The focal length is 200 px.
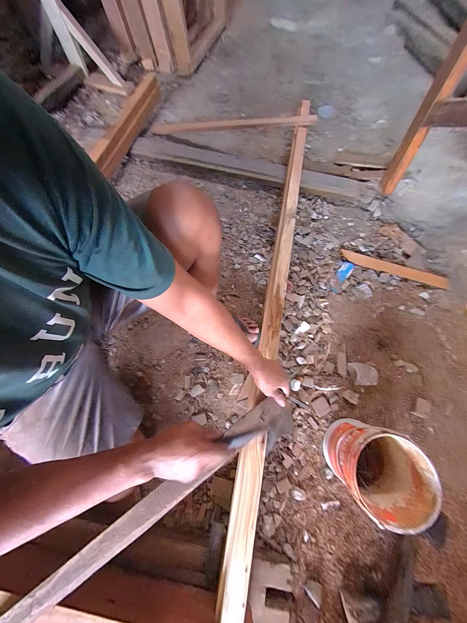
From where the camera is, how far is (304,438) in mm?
626

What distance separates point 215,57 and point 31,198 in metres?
1.981

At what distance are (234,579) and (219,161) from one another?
147.0 cm

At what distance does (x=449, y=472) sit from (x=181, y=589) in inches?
30.47

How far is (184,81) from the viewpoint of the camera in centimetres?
132.2

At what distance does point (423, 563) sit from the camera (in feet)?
1.640

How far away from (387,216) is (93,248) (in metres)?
1.254

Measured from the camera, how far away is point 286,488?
58.3cm

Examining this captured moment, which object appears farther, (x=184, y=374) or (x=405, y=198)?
(x=405, y=198)

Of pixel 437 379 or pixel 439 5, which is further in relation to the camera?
pixel 439 5

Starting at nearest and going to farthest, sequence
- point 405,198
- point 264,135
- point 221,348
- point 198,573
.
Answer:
point 221,348, point 198,573, point 405,198, point 264,135

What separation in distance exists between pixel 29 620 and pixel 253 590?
451 mm

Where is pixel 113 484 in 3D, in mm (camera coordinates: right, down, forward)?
(-190, 273, 314)

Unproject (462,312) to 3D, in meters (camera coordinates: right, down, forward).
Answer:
(0.848, 0.004, 0.735)

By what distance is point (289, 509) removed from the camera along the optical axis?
0.564 m

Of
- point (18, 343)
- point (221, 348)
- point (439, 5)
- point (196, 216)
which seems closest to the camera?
point (18, 343)

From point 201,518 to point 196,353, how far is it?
45.9 cm

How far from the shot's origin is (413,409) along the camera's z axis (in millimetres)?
625

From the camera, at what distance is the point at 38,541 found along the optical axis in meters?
0.509

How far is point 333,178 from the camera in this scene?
3.358ft

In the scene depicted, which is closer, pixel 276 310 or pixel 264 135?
pixel 276 310

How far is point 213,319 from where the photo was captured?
0.376 m

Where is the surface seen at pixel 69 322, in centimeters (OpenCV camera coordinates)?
(-21.7, 1.4, 26.2)
